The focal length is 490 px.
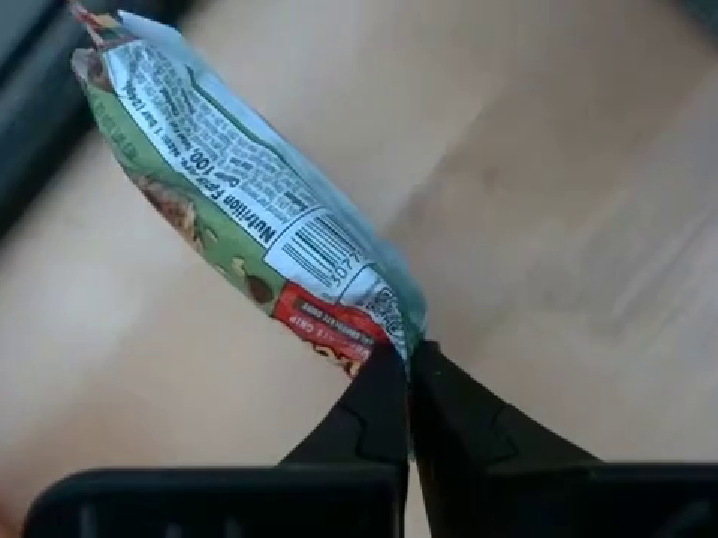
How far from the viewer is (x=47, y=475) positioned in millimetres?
169

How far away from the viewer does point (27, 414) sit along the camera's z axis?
0.571 feet

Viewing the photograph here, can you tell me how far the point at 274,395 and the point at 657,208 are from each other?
5.15 inches

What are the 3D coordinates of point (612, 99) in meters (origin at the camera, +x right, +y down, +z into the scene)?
(0.078, -0.052, 0.149)

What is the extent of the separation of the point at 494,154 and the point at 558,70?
3.3cm

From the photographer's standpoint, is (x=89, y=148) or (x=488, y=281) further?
(x=89, y=148)

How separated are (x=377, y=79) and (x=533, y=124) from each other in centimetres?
5.3

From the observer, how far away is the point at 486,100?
15.7cm

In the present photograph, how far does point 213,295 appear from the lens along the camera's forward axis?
0.546ft

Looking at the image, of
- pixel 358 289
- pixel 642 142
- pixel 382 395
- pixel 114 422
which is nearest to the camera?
pixel 382 395

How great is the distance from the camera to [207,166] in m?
0.110

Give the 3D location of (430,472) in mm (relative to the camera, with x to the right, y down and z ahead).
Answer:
(12, 35, 83)

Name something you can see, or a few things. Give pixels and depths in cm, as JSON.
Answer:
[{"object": "green-and-white wrapped bar", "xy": [246, 209], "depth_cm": 10.9}]

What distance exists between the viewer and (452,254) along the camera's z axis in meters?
0.153

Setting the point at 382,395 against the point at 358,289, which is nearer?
the point at 382,395

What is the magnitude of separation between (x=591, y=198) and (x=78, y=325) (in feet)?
0.592

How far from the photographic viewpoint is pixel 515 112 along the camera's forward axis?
155 mm

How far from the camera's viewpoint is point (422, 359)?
0.096 meters
